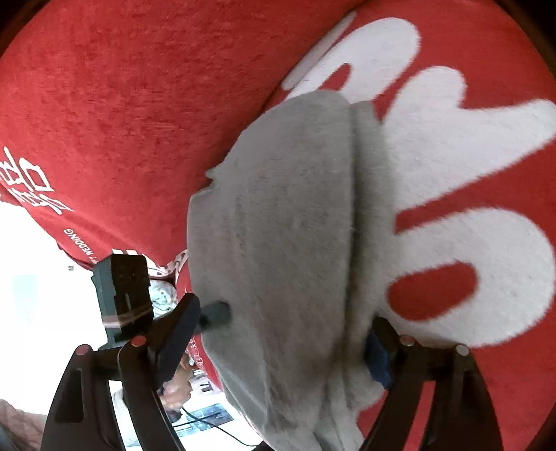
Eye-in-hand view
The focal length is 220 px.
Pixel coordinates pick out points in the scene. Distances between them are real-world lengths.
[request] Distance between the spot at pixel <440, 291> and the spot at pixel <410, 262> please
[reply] 0.019 metres
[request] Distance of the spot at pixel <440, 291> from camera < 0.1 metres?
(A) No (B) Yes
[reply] (B) Yes
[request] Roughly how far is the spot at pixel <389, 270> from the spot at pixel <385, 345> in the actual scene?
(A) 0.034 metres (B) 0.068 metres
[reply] (A) 0.034 metres
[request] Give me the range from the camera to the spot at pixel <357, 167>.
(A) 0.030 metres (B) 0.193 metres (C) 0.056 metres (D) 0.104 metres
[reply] (D) 0.104 metres
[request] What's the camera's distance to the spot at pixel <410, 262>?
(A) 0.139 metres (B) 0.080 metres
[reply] (B) 0.080 metres
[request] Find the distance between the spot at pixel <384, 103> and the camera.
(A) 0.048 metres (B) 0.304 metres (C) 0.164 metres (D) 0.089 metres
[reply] (D) 0.089 metres
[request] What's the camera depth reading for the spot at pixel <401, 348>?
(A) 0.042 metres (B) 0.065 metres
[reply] (B) 0.065 metres
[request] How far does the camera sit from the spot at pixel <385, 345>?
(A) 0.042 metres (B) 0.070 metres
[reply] (B) 0.070 metres
